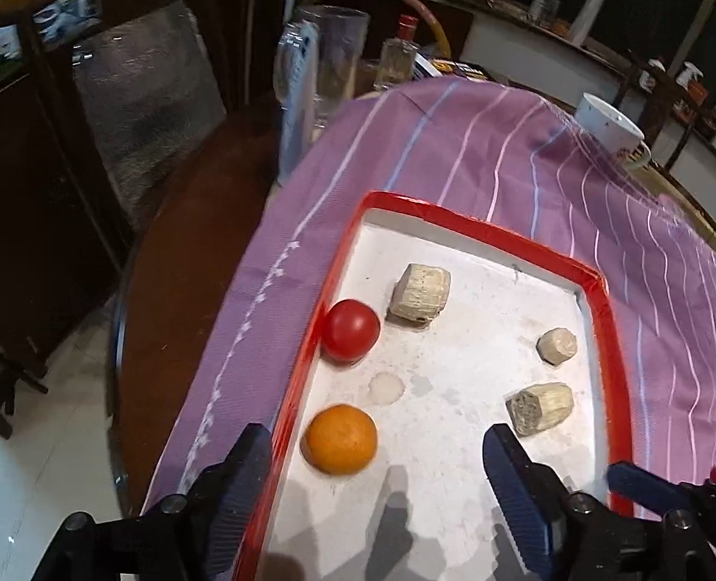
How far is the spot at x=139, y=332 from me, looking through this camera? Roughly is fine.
That's 9 in.

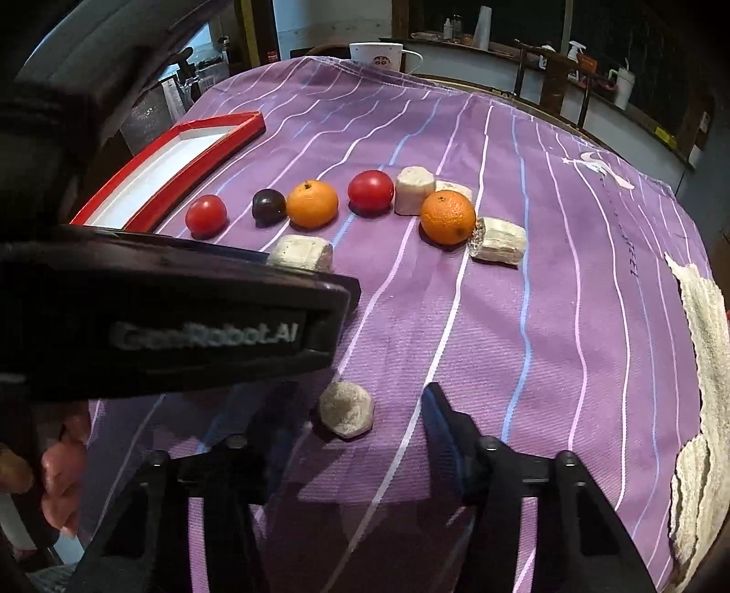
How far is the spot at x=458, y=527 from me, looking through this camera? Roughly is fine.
That's 3 in.

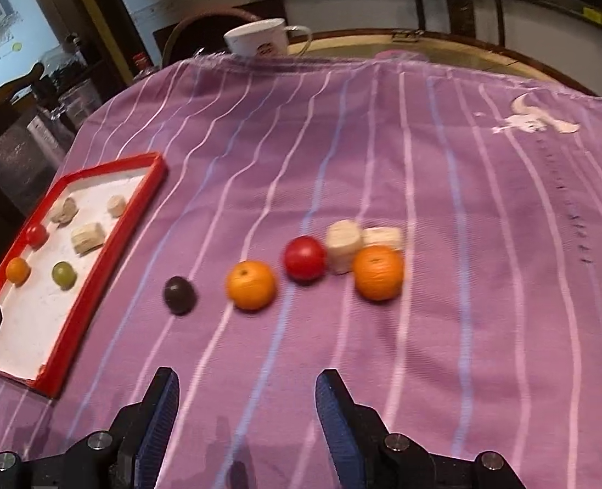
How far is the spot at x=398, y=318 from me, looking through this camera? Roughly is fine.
That's 8 in.

